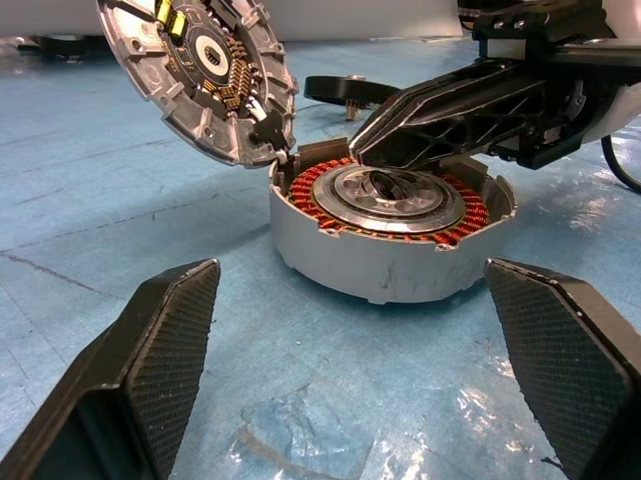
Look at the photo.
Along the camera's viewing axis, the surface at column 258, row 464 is 94 millimetres out.
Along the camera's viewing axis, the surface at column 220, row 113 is 150 millimetres out.
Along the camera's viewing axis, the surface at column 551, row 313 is 76 millimetres out.
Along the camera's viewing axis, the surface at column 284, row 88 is 174 millimetres out.
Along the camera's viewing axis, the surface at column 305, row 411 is 107 millimetres out.
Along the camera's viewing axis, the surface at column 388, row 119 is 140 millimetres out.
